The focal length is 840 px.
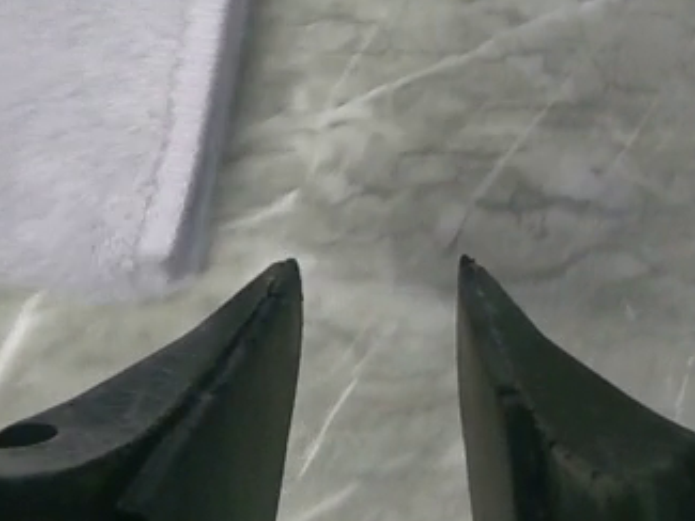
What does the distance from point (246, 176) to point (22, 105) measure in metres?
0.049

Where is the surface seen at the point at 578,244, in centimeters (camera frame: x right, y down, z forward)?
(5.5, -0.4, 19.8)

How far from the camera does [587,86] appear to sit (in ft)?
0.599

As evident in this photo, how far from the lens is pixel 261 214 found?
0.192 m

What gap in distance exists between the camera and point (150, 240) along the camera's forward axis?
0.193m

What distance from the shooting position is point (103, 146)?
0.602 feet

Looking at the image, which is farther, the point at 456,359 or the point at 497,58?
the point at 456,359

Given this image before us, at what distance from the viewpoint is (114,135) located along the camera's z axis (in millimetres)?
183

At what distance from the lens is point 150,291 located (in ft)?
0.651

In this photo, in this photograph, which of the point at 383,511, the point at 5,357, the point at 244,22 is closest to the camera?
the point at 244,22

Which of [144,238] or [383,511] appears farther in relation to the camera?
[383,511]

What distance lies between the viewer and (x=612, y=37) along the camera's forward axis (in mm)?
179

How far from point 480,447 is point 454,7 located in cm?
10.1

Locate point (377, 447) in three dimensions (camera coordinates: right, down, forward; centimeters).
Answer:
(0.8, 4.7, 21.8)

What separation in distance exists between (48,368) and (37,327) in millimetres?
11

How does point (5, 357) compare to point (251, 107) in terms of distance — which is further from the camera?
point (5, 357)

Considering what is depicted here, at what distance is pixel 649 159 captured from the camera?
7.49 inches

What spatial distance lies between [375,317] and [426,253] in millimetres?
20

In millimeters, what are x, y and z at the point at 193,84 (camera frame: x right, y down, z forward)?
(-33, -38, 179)

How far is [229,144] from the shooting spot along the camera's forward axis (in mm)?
185

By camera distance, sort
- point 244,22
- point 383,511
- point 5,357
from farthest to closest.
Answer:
point 383,511
point 5,357
point 244,22

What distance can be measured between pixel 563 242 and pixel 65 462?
0.493 ft
